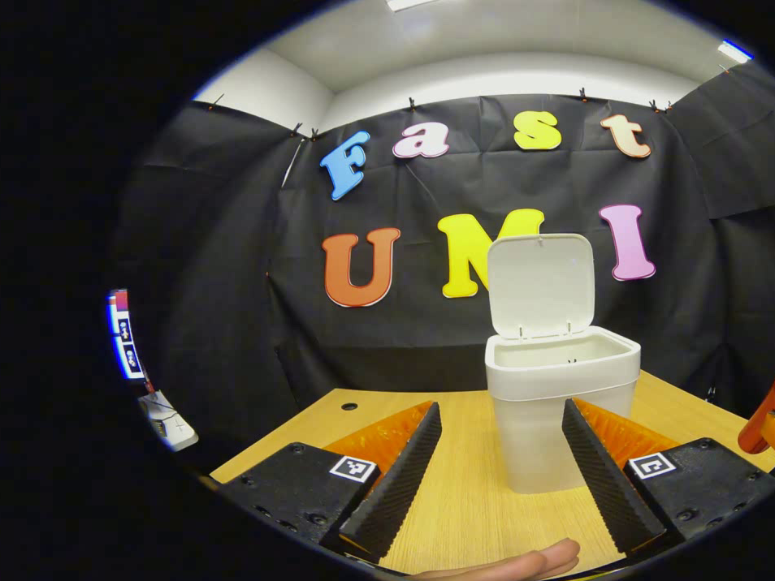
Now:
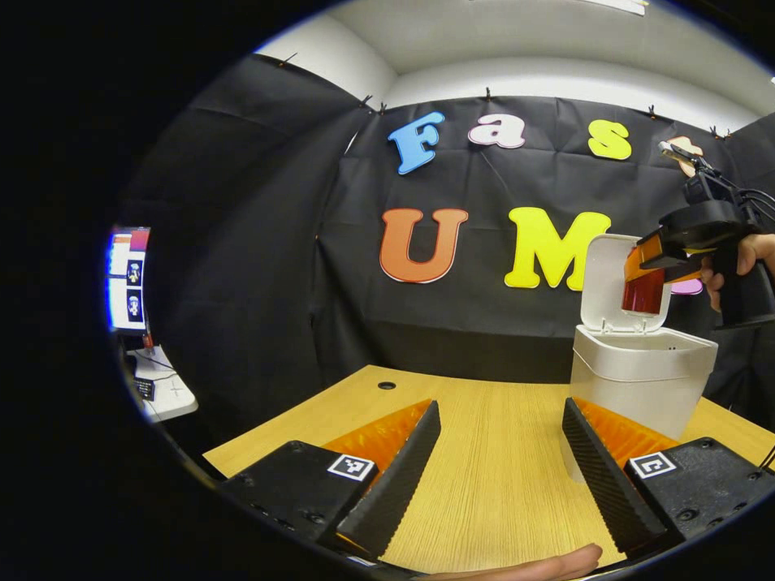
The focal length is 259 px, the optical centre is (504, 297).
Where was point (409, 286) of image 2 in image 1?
[355, 310]
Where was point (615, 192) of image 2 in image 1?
[547, 184]
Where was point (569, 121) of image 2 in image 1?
[493, 118]
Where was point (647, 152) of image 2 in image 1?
[579, 137]
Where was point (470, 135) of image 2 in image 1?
[395, 150]
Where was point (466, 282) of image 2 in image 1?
[407, 299]
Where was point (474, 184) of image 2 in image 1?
[402, 199]
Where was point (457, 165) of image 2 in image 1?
[386, 183]
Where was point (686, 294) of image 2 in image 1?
[637, 278]
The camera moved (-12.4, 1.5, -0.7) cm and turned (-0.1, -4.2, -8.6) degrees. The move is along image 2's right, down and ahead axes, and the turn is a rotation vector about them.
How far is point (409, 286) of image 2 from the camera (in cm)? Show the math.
In image 1: (355, 310)
Lens distortion: too large to triangulate
Depth by eye ≈ 75.9 cm
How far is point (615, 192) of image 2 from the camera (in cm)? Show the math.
In image 1: (547, 184)
Lens distortion: too large to triangulate
Depth by eye ≈ 80.3 cm
